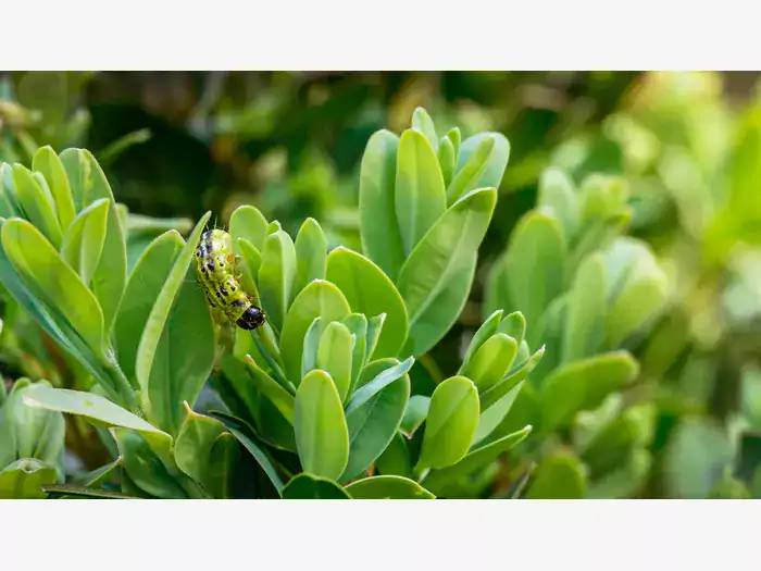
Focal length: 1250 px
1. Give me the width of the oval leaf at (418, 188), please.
6 millimeters.
